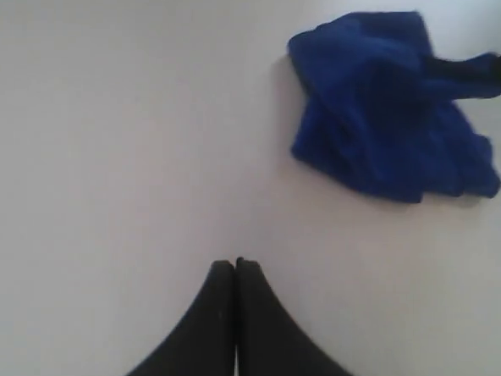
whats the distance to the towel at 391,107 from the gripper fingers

0.345 meters

